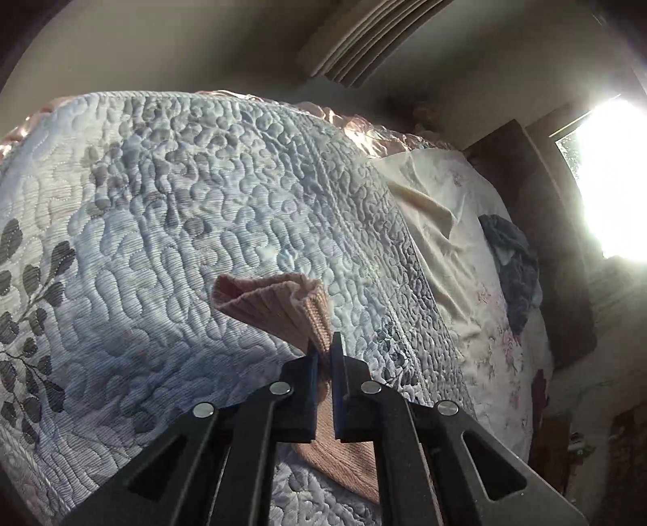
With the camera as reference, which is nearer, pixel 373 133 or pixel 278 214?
pixel 278 214

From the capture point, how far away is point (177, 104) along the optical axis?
0.194 metres

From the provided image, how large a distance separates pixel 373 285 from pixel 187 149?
29.1cm

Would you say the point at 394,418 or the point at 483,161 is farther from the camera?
the point at 483,161

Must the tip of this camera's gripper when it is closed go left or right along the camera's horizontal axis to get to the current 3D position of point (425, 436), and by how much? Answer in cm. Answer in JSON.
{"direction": "right", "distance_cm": 3.1}

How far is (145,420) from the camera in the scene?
12.2 cm

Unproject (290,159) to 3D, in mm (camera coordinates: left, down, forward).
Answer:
(45, -155, 305)

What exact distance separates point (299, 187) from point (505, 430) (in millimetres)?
993

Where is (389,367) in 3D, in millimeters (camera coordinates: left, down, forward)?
(-89, 127, 314)

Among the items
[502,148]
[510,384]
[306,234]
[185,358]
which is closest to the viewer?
[185,358]

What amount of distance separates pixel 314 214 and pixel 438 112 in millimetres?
1721

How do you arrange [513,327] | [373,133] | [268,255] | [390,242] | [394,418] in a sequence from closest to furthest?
[394,418] → [268,255] → [390,242] → [373,133] → [513,327]

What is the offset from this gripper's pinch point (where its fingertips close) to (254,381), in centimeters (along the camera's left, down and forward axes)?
(5.8, 5.4, 5.7)

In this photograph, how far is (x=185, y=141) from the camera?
0.202 meters

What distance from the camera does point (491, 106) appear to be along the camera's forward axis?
111.2 centimetres

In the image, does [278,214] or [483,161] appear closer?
[278,214]

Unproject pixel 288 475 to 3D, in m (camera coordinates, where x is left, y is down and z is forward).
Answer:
(0.033, 0.185, 0.173)

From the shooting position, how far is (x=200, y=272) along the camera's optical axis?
0.193 metres

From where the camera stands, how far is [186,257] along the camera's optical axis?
0.615ft

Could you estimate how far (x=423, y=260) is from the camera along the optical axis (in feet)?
1.560

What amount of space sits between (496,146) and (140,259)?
1.814 meters

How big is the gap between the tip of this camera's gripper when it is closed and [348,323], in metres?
0.163

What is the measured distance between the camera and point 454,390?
1.423ft

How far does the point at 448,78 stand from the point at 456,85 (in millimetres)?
84

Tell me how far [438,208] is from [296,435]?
2.090 feet

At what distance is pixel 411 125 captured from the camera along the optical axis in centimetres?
129.7

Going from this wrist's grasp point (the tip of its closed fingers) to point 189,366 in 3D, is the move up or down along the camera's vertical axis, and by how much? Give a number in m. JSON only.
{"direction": "down", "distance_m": 0.036}
